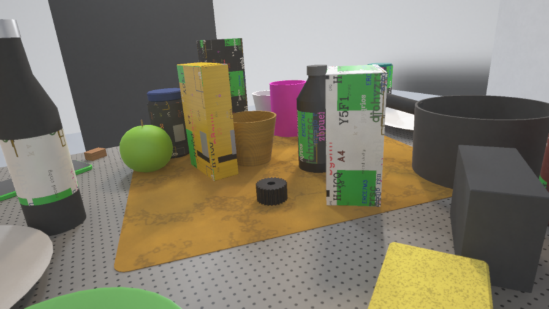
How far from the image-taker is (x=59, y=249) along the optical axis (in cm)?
35.9

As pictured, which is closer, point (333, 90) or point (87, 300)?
point (87, 300)

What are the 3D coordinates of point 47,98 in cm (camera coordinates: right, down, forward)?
(-24.7, -6.1, 36.7)

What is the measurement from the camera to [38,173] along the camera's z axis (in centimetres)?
36.3

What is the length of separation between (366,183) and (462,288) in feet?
0.589

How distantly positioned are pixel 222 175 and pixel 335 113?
214 millimetres

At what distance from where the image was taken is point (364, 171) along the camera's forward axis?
15.44 inches

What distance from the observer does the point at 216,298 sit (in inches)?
10.91

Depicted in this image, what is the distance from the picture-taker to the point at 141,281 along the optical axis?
30.2 cm

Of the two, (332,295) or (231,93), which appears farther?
(231,93)

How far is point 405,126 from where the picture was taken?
72.3 centimetres

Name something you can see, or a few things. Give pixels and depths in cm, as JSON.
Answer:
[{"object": "pot", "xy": [455, 131], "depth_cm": 41.4}, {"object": "mug", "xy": [285, 106], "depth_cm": 68.9}, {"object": "jar", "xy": [169, 118], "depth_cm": 58.9}, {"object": "block", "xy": [95, 154], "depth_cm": 63.7}]

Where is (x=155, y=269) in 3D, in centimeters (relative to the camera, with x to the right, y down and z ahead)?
(-11.1, 10.8, 31.7)

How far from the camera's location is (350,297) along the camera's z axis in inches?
10.60

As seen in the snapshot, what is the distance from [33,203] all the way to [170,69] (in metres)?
1.438

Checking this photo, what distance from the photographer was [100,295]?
25.8cm

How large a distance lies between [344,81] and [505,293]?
237 millimetres

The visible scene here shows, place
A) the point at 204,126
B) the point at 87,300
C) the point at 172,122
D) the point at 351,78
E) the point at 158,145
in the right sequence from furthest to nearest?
the point at 172,122 > the point at 158,145 > the point at 204,126 > the point at 351,78 > the point at 87,300
